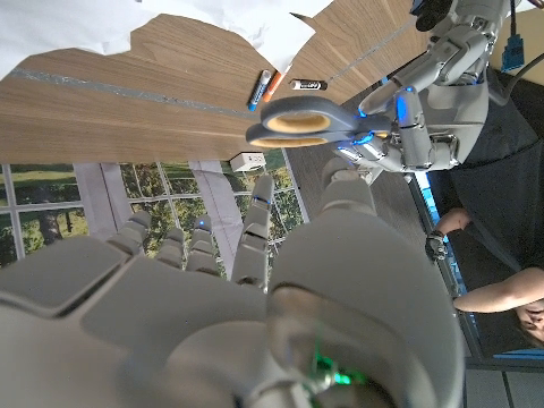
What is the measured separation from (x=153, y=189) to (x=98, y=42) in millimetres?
427

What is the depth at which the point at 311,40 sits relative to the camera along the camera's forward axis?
0.492 metres

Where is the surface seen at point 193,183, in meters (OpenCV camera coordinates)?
(-0.256, -0.062, 0.791)

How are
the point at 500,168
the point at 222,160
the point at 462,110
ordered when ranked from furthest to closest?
1. the point at 500,168
2. the point at 222,160
3. the point at 462,110

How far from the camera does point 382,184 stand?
1.955 m

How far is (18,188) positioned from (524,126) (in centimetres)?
203.6

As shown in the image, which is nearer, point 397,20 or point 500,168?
point 397,20

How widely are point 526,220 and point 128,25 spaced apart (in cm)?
201.8

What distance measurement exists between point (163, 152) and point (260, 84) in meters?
0.325

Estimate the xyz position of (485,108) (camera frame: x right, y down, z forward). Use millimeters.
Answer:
(191, -79, 252)

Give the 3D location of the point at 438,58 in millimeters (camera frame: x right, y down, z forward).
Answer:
(122, -100, 205)

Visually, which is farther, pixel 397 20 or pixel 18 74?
pixel 397 20

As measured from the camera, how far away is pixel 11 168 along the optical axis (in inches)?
17.80

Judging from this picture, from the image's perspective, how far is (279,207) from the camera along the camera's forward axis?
1.108 m

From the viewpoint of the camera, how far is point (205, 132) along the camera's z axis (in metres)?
0.669

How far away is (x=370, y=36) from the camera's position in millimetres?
566

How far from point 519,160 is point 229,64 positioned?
1.721 meters

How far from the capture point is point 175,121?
21.88 inches

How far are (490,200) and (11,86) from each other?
2.037 meters

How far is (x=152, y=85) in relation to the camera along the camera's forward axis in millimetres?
421

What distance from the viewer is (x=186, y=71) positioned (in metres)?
0.427

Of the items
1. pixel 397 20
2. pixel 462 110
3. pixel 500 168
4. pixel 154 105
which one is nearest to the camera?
pixel 462 110

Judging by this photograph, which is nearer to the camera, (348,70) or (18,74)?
(18,74)
